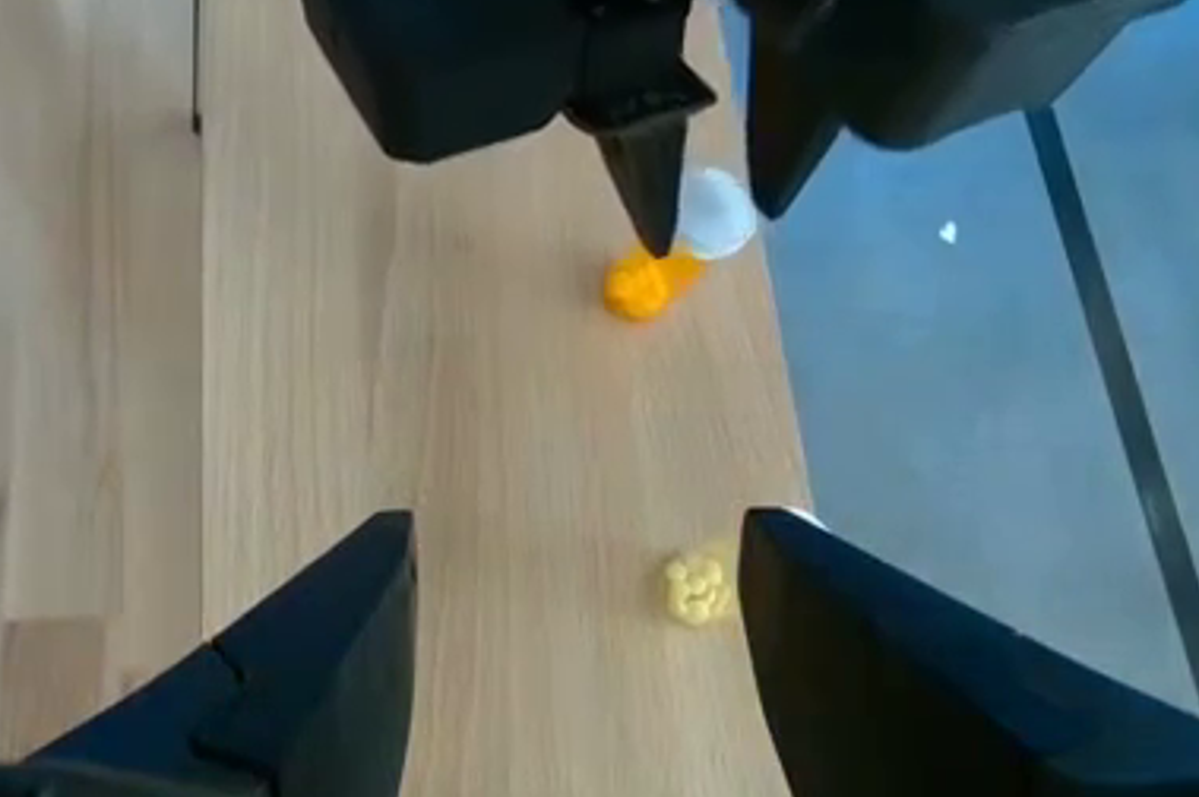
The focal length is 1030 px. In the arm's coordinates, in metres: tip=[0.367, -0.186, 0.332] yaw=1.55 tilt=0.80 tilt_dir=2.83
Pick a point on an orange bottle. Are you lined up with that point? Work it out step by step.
Orange bottle: pixel (643, 283)
Where the gripper would land if it went straight down: (284, 739)
Error right in the picture ≈ 0.089 m
Error up in the picture ≈ 0.134 m
Picture right, in the arm's axes = (cos(yaw), sin(yaw)) = (cos(1.55), sin(1.55)) = (0.021, 1.000)
Picture up, in the arm's axes = (-sin(yaw), cos(yaw)) = (-1.000, 0.021)
Move = error right × picture right + error up × picture up = 0.089 × (0.021, 1.000) + 0.134 × (-1.000, 0.021) = (-0.132, 0.092) m
Target = tip + move = (0.367, -0.186) + (-0.132, 0.092) = (0.235, -0.094) m
Distance to move = √((-0.132)² + 0.092²) = 0.161 m
Lined up (within 0.02 m)? 0.161 ≥ 0.02, so no
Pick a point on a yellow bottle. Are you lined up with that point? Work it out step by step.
Yellow bottle: pixel (694, 589)
Where the gripper would land if it went straight down: (284, 739)
Error right in the picture ≈ 0.104 m
Error up in the picture ≈ 0.036 m
Picture right, in the arm's axes = (cos(yaw), sin(yaw)) = (cos(1.55), sin(1.55)) = (0.021, 1.000)
Picture up, in the arm's axes = (-sin(yaw), cos(yaw)) = (-1.000, 0.021)
Move = error right × picture right + error up × picture up = 0.104 × (0.021, 1.000) + 0.036 × (-1.000, 0.021) = (-0.034, 0.105) m
Target = tip + move = (0.367, -0.186) + (-0.034, 0.105) = (0.333, -0.081) m
Distance to move = √((-0.034)² + 0.105²) = 0.110 m
Lined up (within 0.02 m)? 0.110 ≥ 0.02, so no
